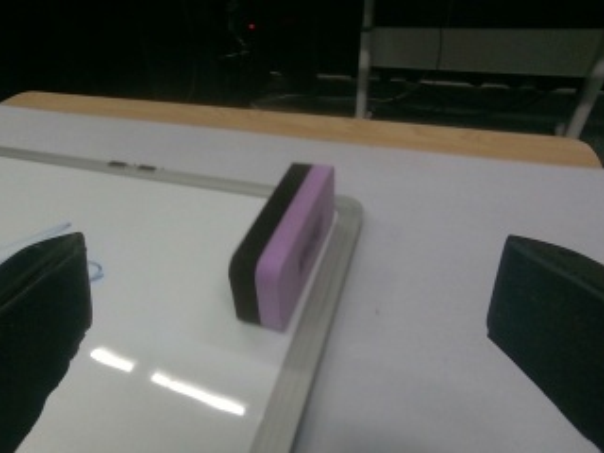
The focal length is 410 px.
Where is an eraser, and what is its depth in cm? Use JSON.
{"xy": [272, 259], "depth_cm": 20.9}
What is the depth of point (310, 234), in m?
0.25
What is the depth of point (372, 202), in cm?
32.8
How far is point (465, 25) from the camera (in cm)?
143.5
